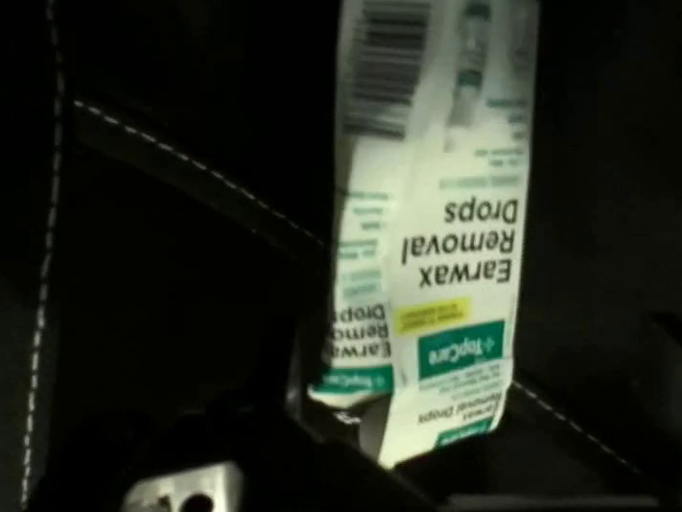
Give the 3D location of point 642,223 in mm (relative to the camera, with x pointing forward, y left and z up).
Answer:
(194, -83, 9)

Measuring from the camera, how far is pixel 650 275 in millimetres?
201

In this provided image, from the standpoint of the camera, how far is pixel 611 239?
0.198 metres

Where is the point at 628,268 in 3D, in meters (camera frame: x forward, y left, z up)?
(0.201, -0.082, -0.004)

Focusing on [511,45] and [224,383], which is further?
[224,383]

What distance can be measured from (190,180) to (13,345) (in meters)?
0.055

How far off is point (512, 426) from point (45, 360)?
0.501 ft

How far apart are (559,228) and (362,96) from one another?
8.1 centimetres

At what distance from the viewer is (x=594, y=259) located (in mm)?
202

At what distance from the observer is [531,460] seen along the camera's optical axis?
9.35 inches

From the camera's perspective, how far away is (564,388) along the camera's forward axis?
216 mm

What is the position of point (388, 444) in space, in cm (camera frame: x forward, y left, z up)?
(17.2, -1.2, -4.6)

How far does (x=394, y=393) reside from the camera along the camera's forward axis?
17.0 cm

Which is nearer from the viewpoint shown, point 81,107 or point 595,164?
point 81,107

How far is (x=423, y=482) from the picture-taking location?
0.797 ft

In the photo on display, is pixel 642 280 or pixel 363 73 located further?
pixel 642 280

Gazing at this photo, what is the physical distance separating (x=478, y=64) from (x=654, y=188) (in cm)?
6.9

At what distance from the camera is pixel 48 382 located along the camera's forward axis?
15.2 cm

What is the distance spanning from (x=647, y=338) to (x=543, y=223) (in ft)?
0.172

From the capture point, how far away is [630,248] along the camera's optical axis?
0.651 ft
